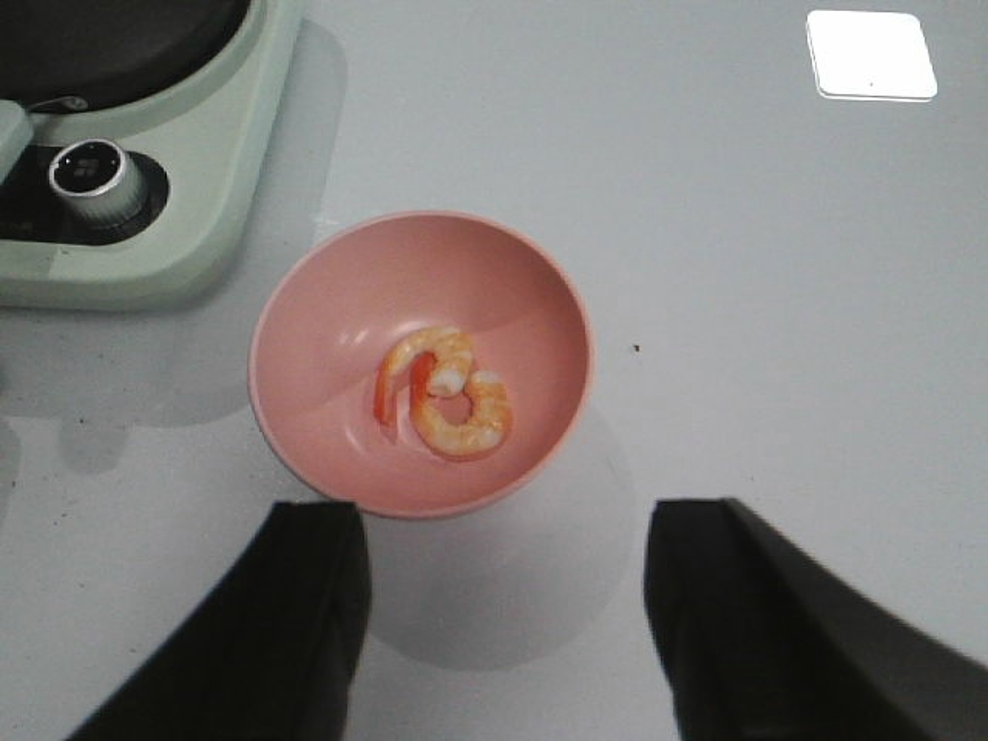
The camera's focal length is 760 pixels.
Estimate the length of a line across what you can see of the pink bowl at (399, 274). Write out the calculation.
Physical size ≈ 13.2 cm
Edge pixels: (249, 364), (590, 364)
Apparent size = 590 − 249 = 341 px
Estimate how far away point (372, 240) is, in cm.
32.9
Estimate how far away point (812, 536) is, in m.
0.32
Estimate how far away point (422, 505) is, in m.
0.30
